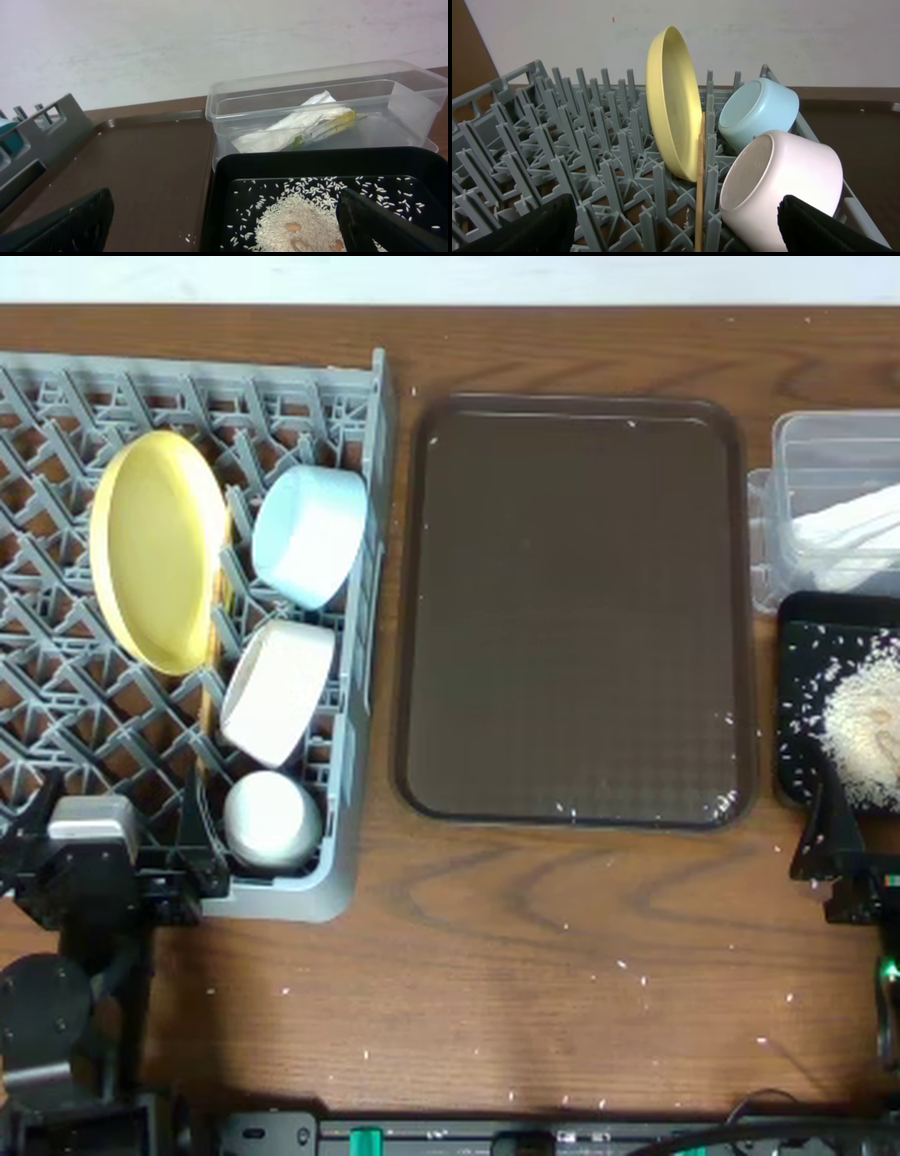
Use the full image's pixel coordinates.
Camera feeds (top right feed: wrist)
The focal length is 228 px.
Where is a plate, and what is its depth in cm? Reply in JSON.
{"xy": [673, 105], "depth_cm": 30.5}
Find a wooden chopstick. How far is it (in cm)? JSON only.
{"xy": [698, 189], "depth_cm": 24.6}
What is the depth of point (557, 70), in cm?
45.6
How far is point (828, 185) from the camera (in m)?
0.161
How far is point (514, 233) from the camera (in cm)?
6.2
